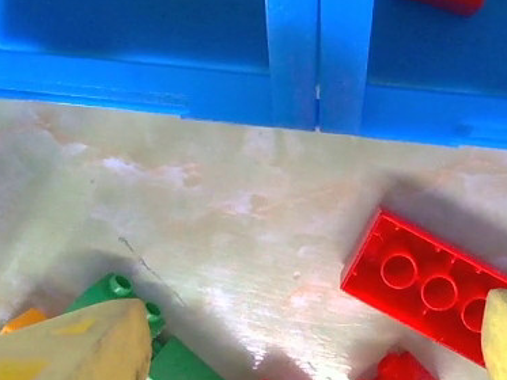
Question: gripper has to go right for the red brick? Answer yes or no.
Answer: Yes

Question: Moving forward 3.3 centimetres along where it's aimed, does the hand stay short of the red brick? Answer yes or no.
Answer: Yes

